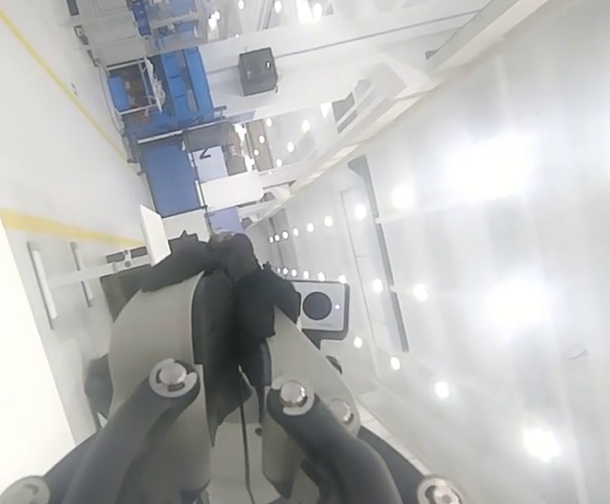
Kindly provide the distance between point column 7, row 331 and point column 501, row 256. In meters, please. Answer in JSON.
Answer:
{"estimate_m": 5.143}
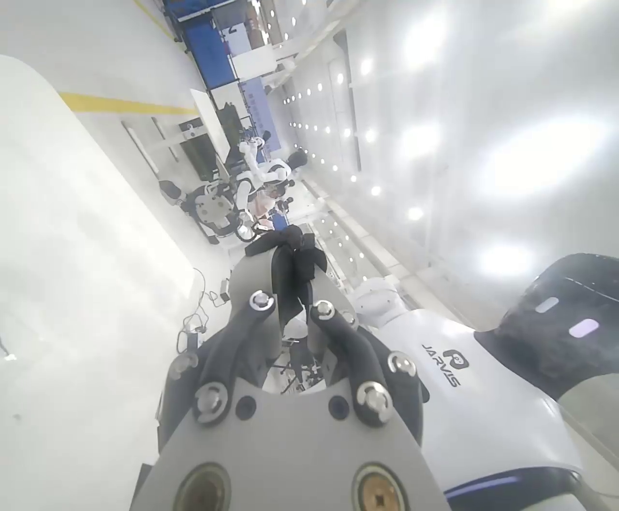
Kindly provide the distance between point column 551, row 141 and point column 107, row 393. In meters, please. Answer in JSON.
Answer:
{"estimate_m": 4.832}
